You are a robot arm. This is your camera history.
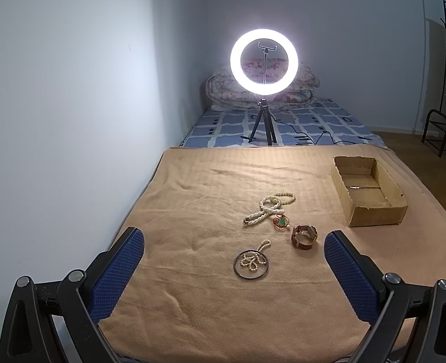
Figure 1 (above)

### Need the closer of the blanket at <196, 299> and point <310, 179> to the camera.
the blanket at <196, 299>

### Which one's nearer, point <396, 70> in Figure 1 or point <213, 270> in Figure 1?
point <213, 270> in Figure 1

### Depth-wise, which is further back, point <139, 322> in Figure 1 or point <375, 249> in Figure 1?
point <375, 249> in Figure 1

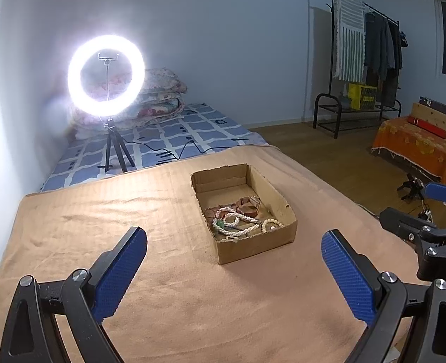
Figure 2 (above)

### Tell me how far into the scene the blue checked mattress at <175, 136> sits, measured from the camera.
approx. 104.6 cm

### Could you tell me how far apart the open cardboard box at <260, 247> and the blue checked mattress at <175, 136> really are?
approx. 79.6 cm

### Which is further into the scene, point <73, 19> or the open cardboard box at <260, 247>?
point <73, 19>

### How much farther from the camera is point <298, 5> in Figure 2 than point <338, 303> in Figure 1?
126.7 cm

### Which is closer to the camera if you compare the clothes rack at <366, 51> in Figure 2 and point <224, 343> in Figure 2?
point <224, 343> in Figure 2

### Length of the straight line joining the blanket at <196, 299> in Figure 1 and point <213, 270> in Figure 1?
approx. 7.4 cm

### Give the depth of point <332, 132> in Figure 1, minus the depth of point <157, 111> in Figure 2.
-23.5 cm

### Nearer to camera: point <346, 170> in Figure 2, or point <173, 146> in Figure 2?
point <173, 146> in Figure 2

